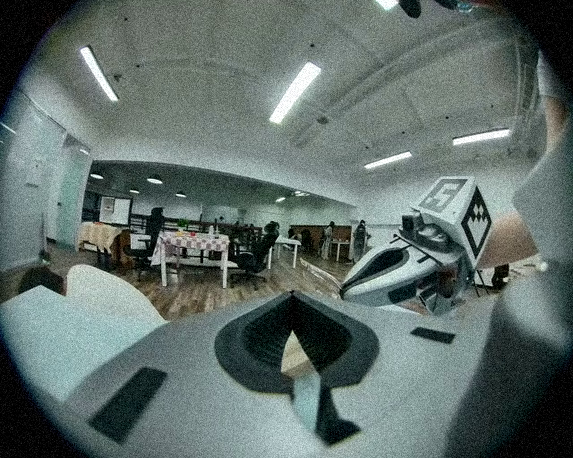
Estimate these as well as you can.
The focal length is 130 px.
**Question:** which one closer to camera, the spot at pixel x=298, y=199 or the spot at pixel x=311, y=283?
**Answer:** spot at pixel x=311, y=283

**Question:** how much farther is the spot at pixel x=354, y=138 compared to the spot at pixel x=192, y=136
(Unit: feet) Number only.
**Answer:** 1.9

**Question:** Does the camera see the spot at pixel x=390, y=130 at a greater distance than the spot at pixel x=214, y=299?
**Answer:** Yes

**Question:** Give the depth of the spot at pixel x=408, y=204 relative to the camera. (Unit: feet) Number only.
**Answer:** 10.4

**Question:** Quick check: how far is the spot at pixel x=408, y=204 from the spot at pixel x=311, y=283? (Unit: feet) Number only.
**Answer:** 11.9

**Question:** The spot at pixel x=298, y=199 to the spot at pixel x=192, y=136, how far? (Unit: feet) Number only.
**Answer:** 13.1

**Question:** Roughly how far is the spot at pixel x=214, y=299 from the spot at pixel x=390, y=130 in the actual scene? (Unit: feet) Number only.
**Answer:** 14.8

